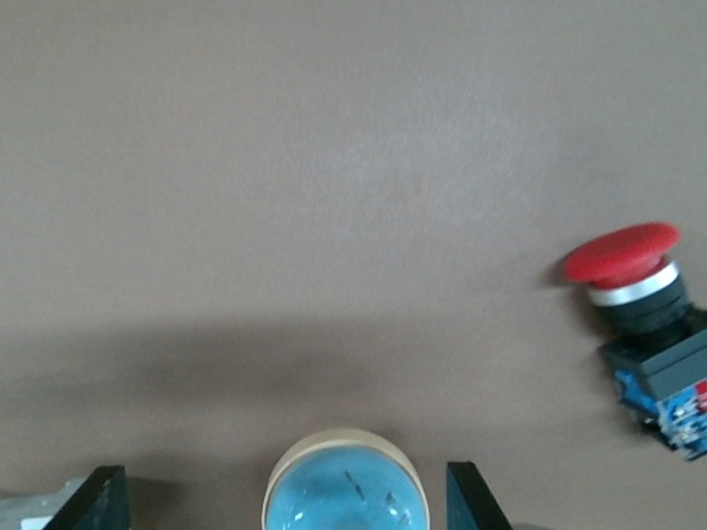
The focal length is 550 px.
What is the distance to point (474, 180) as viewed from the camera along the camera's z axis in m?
0.21

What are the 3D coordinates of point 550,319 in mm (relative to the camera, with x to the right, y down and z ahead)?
(77, 22, 216)

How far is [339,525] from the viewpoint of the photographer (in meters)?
0.18

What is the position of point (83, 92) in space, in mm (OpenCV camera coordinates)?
(-106, -68, 207)

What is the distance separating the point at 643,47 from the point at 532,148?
0.06 metres

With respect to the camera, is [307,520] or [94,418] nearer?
[307,520]

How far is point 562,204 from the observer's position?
0.22 m

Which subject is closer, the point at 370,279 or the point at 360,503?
the point at 360,503

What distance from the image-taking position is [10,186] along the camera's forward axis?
206 millimetres

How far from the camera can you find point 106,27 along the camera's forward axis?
20.7 cm

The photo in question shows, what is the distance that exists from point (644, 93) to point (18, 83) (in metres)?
0.24

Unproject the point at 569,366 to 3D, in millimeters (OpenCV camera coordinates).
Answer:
(85, 40, 217)

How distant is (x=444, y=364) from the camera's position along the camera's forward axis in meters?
0.21

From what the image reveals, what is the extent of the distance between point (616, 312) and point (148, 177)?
7.07 inches

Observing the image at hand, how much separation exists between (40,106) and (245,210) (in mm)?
91

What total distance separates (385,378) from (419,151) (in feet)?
0.29

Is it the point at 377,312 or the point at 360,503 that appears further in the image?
the point at 377,312

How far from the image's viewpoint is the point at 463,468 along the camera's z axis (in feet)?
0.46

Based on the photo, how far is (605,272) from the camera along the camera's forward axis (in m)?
0.19

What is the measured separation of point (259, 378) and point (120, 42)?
0.467ft

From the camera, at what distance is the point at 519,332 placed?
216mm
